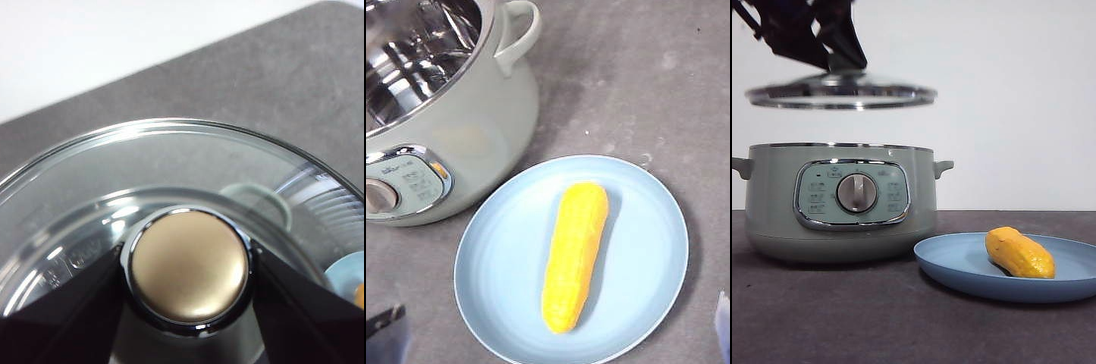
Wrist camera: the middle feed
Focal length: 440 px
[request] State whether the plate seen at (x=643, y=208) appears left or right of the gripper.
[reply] Right
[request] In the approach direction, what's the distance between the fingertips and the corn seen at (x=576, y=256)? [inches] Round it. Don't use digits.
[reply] Eight inches
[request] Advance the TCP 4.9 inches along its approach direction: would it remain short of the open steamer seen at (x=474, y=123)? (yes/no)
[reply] Yes
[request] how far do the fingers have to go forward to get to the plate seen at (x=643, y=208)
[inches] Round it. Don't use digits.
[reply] Ten inches
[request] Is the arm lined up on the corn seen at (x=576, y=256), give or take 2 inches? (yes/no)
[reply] No
